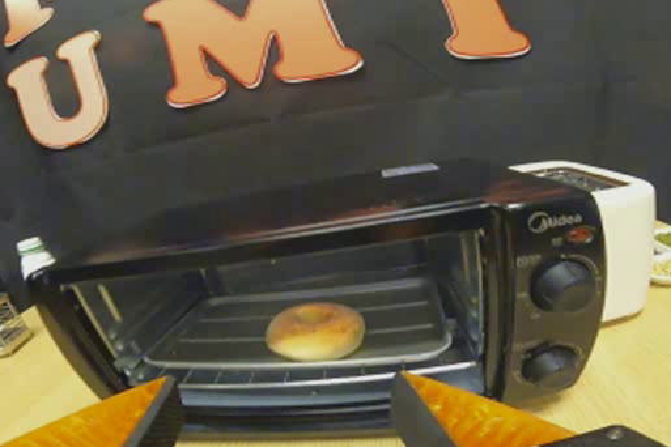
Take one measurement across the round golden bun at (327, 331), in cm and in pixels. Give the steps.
Real size ~ 7.3 cm
Edge pixels: (266, 331), (364, 331)
Size in pixels = 364 - 266 = 98 px
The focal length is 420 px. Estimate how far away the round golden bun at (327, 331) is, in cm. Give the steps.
Depth = focal length * real size / size in pixels = 420 * 7.3 / 98 = 31.3 cm
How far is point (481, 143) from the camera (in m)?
0.684
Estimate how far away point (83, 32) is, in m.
0.729
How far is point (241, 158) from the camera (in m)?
0.778
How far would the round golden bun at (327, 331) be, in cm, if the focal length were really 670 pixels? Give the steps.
Depth = focal length * real size / size in pixels = 670 * 7.3 / 98 = 49.9 cm
